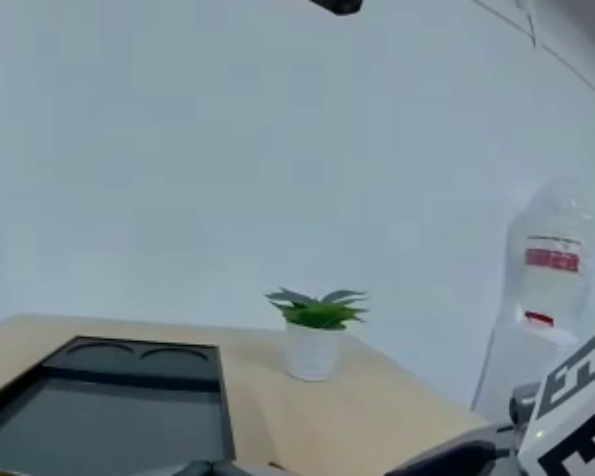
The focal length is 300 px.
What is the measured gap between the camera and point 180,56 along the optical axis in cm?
77.4

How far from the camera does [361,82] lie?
929mm

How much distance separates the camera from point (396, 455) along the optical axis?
292mm

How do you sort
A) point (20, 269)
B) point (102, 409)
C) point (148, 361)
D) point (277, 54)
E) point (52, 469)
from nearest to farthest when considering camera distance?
point (52, 469), point (102, 409), point (148, 361), point (20, 269), point (277, 54)

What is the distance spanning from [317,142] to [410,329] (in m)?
0.627

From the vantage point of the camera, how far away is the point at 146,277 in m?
0.715

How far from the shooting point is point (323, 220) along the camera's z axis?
0.868 meters

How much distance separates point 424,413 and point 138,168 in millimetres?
817

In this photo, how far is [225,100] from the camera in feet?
2.637

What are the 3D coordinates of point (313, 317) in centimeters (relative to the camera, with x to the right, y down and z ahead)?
(2.9, 12.8, 48.9)

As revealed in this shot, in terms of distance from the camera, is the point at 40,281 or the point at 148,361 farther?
the point at 40,281

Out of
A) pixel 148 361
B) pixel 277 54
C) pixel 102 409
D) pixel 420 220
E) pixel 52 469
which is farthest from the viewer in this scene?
pixel 420 220

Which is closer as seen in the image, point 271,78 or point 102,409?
point 102,409

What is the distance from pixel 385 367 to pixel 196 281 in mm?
503

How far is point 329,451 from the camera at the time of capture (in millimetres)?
282

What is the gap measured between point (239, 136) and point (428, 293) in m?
0.734

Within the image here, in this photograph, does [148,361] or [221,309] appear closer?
[148,361]

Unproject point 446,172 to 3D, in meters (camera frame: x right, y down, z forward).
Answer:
(0.482, -0.220, 1.007)

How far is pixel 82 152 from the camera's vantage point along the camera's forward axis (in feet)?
2.231

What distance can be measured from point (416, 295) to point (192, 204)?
0.725m

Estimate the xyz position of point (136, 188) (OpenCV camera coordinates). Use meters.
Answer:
(-0.407, -0.147, 0.720)

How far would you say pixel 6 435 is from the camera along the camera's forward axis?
11.1 cm

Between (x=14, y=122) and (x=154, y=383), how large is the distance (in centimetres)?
90.1
